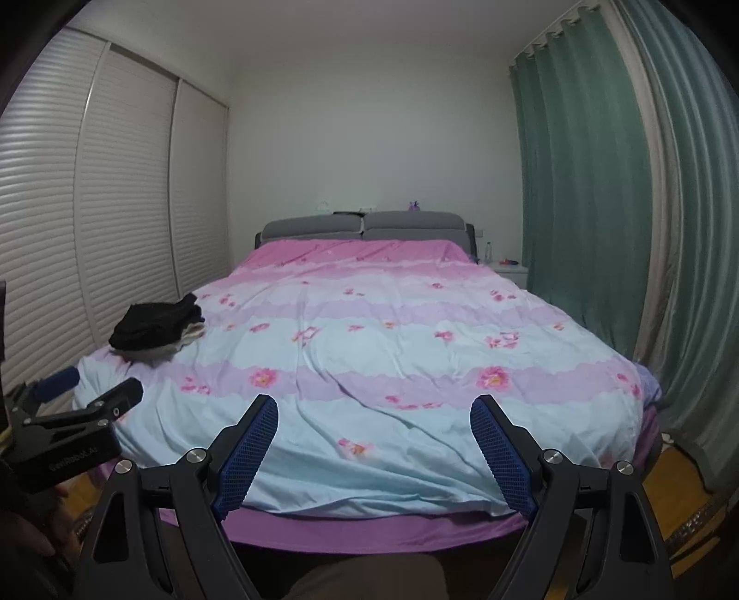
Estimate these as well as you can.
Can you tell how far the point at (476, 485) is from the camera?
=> Around 34.6 centimeters.
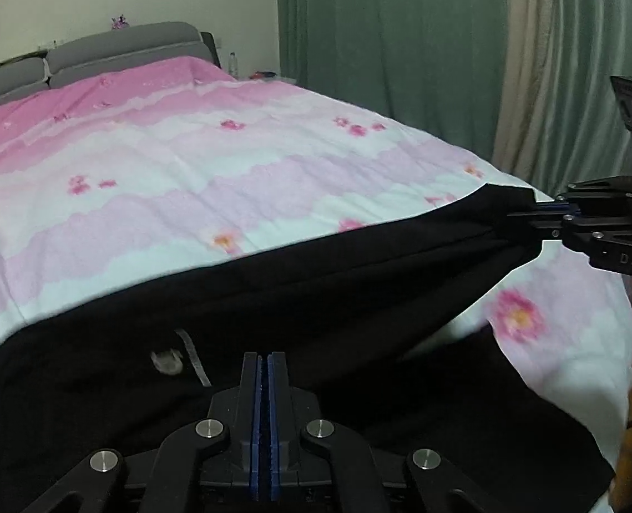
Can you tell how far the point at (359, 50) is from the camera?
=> Around 164.7 centimeters.
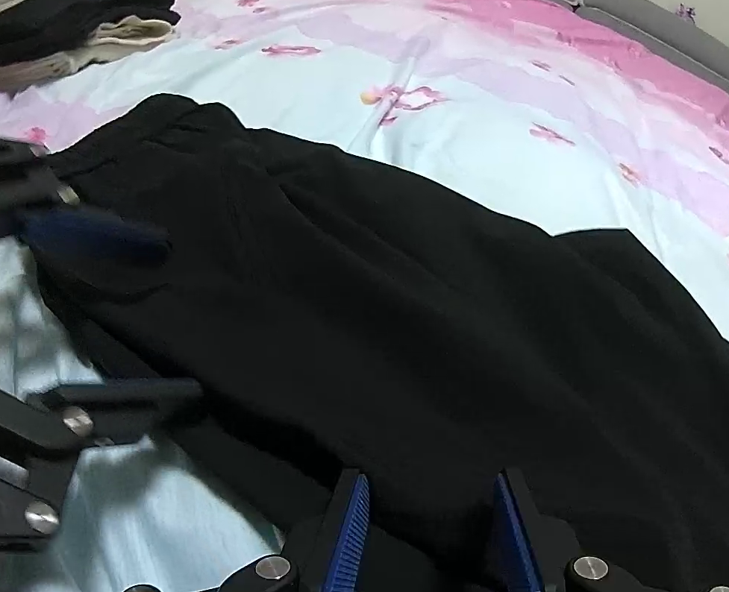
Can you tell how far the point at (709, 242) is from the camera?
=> Around 36.9 centimeters.
